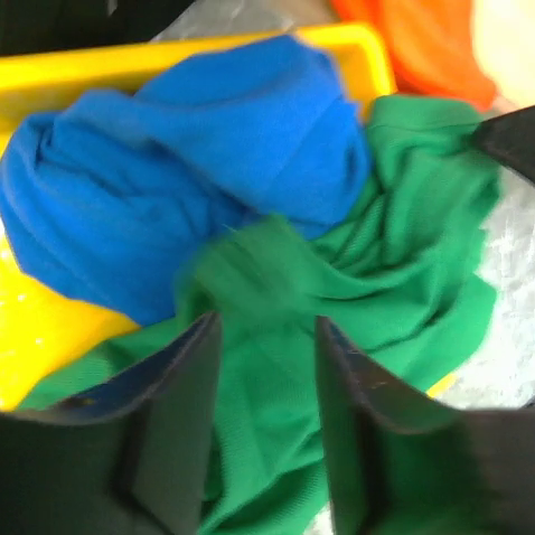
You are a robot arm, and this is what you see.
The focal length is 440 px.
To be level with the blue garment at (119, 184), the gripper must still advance 10.0 cm.
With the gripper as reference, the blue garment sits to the left.
